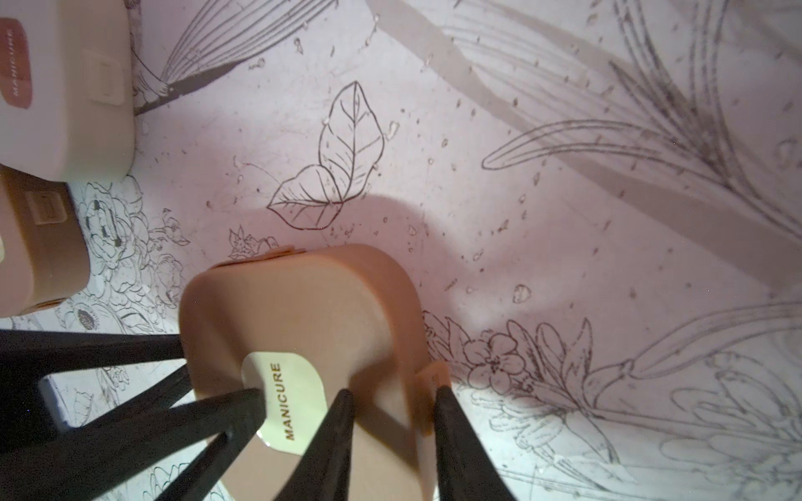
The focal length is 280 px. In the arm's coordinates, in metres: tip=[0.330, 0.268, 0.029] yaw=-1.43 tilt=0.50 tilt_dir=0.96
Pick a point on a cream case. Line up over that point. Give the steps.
Cream case: at (64, 86)
Spot straight below the gripper: (396, 404)
Gap right in the picture ≈ -0.170 m
Gap up in the picture ≈ 0.113 m
Picture right, in the arm's axes = (cos(yaw), sin(yaw)) = (cos(-1.43), sin(-1.43)) = (0.140, -0.990)
Picture up, in the arm's axes = (-sin(yaw), cos(yaw)) = (0.990, 0.140)
Move = gap right × picture right + gap up × picture up = -0.170 × (0.140, -0.990) + 0.113 × (0.990, 0.140) = (0.088, 0.184) m
Goal = tip + move = (0.330, 0.268) + (0.088, 0.184) = (0.418, 0.452) m
Distance to move = √(0.088² + 0.184²) = 0.204 m
Already lined up (within 0.02 m)? 0.204 ≥ 0.02, so no
